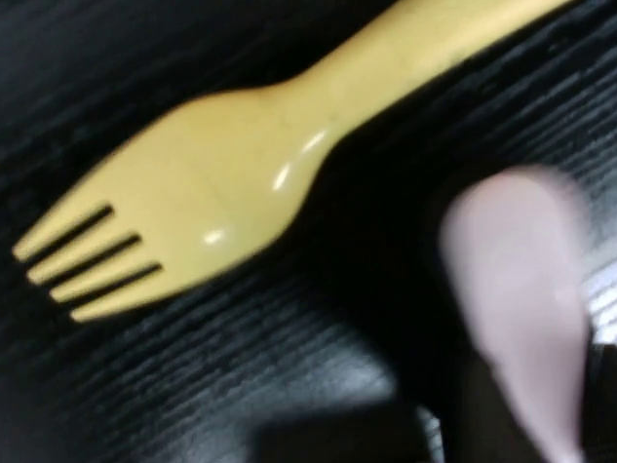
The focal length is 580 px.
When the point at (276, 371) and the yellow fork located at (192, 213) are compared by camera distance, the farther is the point at (276, 371).
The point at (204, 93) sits 97 mm from the camera.
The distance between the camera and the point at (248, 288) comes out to 108 mm.
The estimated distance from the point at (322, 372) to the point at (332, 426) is 13 mm.
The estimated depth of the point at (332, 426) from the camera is 118 mm.
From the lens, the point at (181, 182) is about 90 mm away.
